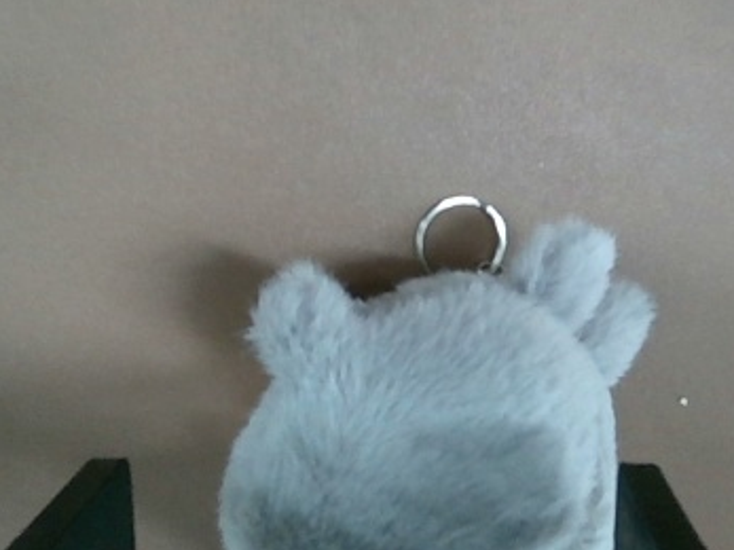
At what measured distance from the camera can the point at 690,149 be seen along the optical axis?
0.718 ft

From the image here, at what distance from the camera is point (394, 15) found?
0.625ft

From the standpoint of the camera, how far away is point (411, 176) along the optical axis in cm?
20.0

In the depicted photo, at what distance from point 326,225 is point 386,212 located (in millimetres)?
15

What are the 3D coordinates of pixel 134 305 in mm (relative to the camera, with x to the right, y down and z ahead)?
(-52, 6, 190)

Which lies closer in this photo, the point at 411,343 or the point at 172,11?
the point at 411,343

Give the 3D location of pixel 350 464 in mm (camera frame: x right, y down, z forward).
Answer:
(-3, 35, 156)

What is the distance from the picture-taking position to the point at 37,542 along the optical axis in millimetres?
128

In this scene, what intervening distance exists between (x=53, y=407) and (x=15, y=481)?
0.72 inches

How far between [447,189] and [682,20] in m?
0.081

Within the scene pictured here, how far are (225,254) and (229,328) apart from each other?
0.058 feet

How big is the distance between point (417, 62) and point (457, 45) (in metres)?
0.011

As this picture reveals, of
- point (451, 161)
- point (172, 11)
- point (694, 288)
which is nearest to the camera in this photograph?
point (172, 11)

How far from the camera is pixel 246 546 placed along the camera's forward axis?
16.3cm

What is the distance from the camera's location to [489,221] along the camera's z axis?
0.681 ft

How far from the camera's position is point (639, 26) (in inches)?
8.17

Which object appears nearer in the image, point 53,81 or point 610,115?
point 53,81

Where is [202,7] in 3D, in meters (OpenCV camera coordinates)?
(-0.036, -0.059, 0.179)

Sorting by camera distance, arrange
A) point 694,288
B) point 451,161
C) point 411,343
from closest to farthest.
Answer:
point 411,343 < point 451,161 < point 694,288

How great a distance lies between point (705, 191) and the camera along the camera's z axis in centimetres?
22.3

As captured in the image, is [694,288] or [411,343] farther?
[694,288]

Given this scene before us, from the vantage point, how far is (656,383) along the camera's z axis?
0.759 feet

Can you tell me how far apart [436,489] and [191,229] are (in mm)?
80
